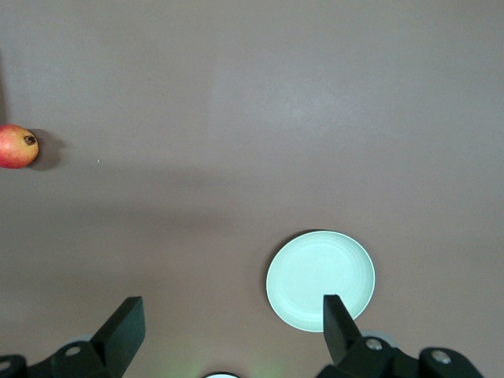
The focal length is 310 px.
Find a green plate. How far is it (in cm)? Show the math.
Position in the image: (316, 276)
Edges: (269, 300), (371, 259)
Apparent size = sqrt((371 - 269)^2 + (300 - 259)^2) = 110 px
Real size: about 22.5 cm
Distance from the camera = focal length * real size / apparent size = 310 * 22.5 / 110 = 63.4 cm
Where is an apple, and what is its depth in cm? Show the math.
Position in the image: (17, 146)
Edges: (20, 126), (20, 168)
Apparent size = 168 - 126 = 42 px
Real size: about 7.2 cm
Distance from the camera = focal length * real size / apparent size = 310 * 7.2 / 42 = 53.1 cm
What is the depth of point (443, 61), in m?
0.569
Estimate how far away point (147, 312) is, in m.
0.647
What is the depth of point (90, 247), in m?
0.617
